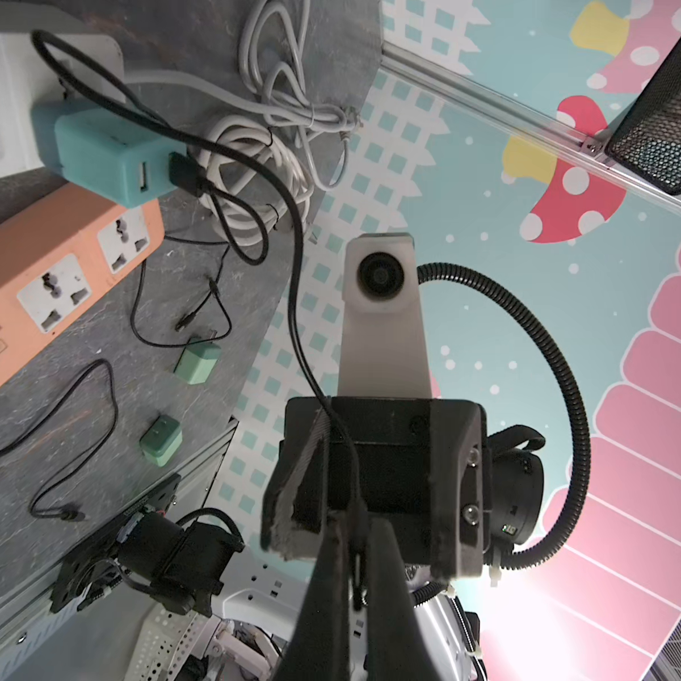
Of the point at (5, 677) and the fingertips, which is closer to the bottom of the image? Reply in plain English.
The point at (5, 677) is closer to the bottom edge than the fingertips.

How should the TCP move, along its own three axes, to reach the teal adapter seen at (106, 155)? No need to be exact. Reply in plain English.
10 centimetres to the left, 8 centimetres up and 11 centimetres forward to reach the teal adapter seen at (106, 155).

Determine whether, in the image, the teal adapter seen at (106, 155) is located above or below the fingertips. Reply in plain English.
The teal adapter seen at (106, 155) appears above the fingertips in the image.

